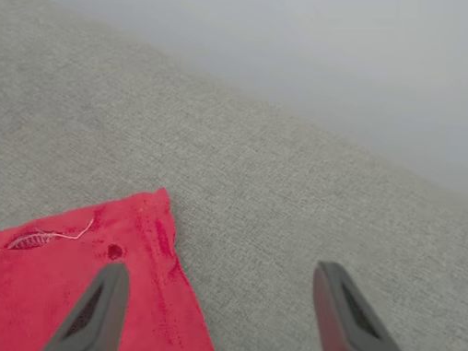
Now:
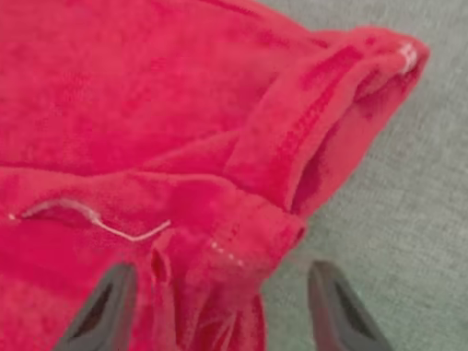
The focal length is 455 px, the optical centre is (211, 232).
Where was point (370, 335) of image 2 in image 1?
on the gripper
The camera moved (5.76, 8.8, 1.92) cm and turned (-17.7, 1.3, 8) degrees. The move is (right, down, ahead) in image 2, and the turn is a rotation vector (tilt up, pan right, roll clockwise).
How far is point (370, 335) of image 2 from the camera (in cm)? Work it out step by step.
Match in image 1: it moves with the camera, so can't triangulate
Estimated depth ≈ 8.7 cm
